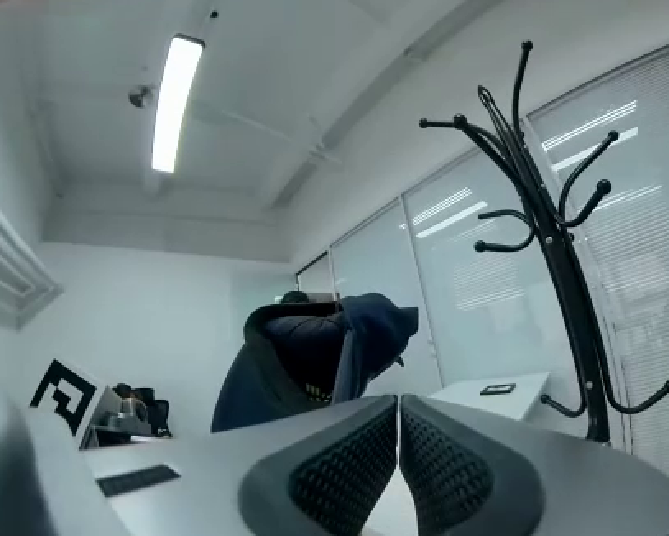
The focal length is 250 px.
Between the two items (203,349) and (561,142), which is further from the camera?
(203,349)

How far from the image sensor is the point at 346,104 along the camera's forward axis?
2.129m

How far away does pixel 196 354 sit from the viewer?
238.6cm

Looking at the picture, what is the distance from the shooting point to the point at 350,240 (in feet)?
7.701

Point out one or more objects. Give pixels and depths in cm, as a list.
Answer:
- cap (306, 359): 21.1 cm
- rack (564, 293): 26.0 cm

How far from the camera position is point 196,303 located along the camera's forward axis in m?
2.582

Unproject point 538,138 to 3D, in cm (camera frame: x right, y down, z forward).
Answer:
(109.1, -76.0, 99.9)

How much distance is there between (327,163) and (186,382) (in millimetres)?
2700

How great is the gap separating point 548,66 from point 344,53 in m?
1.618

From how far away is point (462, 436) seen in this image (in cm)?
5.8

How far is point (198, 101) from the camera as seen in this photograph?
2.008 metres

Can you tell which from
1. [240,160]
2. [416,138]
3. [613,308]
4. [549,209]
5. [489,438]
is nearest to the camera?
[489,438]

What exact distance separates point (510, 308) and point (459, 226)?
0.610 metres

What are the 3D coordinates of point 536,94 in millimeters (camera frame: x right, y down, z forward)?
(1119, -1077, 982)

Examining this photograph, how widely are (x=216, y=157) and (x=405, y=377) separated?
2940 mm

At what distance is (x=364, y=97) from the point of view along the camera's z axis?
88.06 inches

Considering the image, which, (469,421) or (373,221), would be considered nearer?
(469,421)

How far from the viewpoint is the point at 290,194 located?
3535 millimetres
